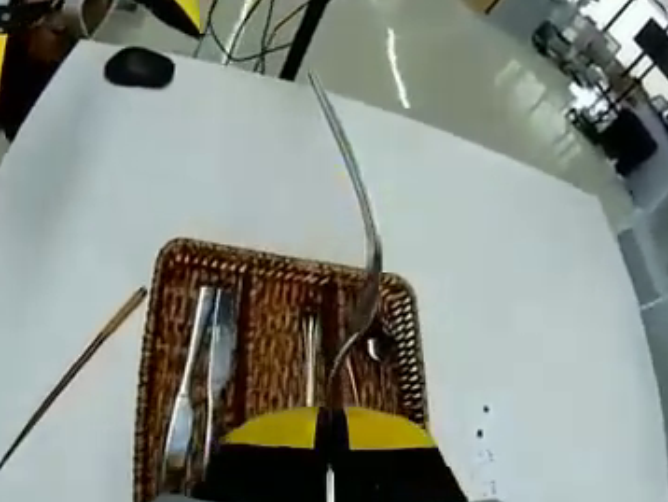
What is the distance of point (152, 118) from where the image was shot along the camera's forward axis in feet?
1.44

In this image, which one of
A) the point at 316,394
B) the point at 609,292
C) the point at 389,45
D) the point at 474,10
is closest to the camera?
the point at 316,394

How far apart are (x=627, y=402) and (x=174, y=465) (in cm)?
76.1

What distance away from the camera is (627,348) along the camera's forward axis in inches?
24.89

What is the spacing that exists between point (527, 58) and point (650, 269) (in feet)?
11.96

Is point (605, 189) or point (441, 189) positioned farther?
point (605, 189)

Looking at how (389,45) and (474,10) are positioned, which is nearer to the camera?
(389,45)

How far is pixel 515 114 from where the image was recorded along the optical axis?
9.540ft

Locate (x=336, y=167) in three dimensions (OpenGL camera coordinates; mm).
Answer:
(4, 113, -522)

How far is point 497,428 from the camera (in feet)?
1.40

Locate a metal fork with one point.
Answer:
[372,245]

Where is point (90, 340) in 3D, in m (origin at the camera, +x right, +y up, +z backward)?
(-0.218, -0.084, -0.300)

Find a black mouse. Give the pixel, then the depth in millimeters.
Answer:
(142, 68), 441 millimeters

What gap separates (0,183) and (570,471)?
0.83m

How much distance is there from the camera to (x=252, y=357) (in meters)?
0.35

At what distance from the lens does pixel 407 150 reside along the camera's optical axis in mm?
601

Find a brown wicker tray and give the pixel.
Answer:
[157, 355]

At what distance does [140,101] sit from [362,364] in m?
0.42

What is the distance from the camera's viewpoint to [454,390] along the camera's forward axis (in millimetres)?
428

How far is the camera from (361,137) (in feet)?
1.87
